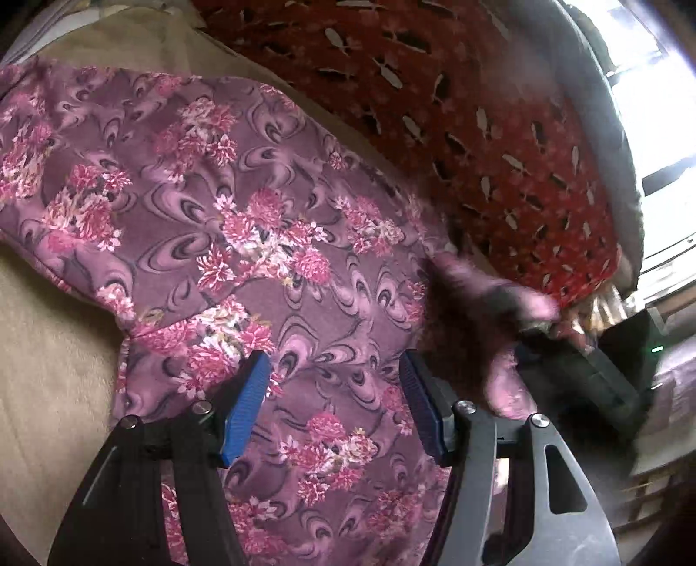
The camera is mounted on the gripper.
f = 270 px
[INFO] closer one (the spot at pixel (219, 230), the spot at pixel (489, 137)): spot at pixel (219, 230)
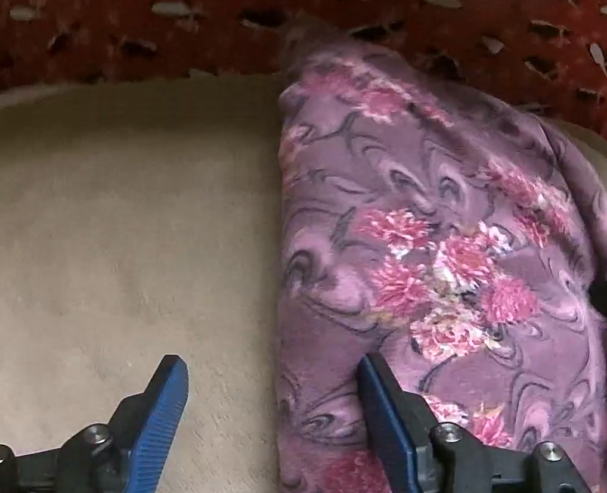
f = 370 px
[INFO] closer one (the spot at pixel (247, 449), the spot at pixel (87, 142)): spot at pixel (247, 449)
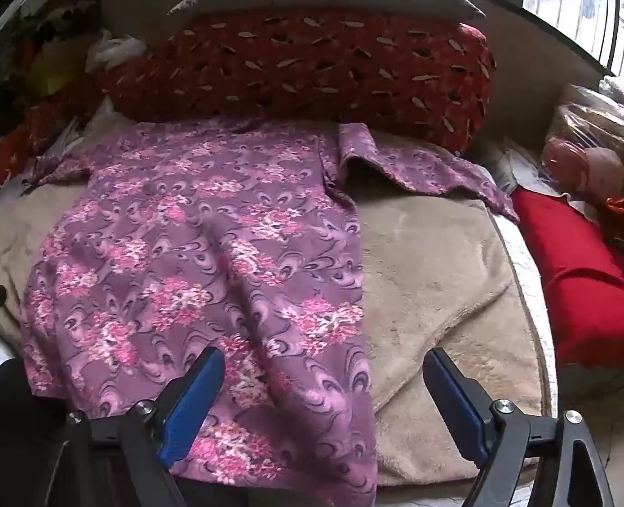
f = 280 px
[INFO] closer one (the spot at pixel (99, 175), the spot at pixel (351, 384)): spot at pixel (351, 384)
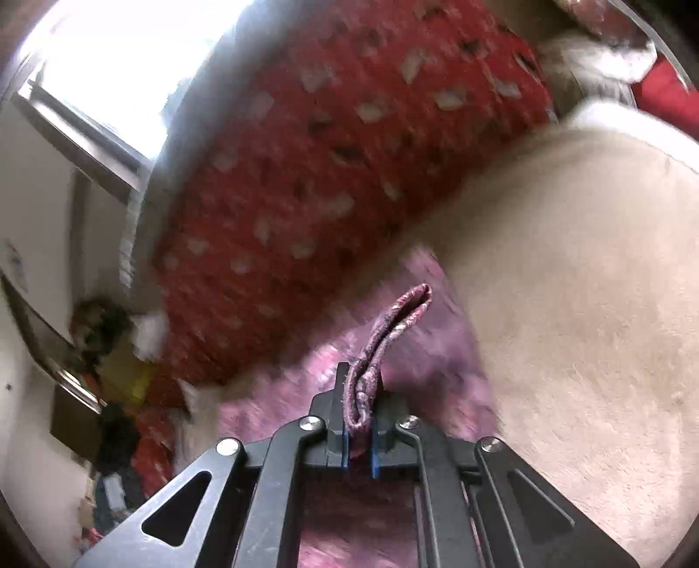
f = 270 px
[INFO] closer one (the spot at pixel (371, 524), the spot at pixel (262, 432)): spot at pixel (371, 524)
